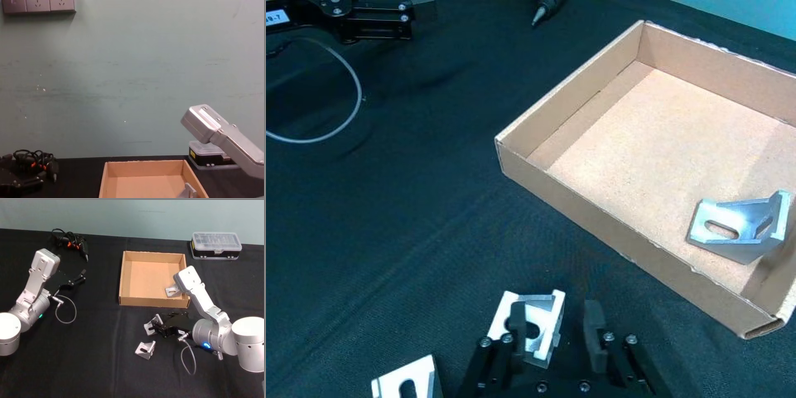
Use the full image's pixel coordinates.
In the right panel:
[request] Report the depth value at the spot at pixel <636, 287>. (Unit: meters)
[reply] I'd estimate 0.210 m.
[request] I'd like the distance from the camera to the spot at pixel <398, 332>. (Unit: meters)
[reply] I'd say 0.202 m.
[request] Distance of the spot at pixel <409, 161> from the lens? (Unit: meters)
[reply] That's 0.279 m.
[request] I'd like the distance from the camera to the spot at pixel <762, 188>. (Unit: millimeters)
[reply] It's roughly 244 mm from the lens.
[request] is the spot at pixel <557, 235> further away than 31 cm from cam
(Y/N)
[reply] N
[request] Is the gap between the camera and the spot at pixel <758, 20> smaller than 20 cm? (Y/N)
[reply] N
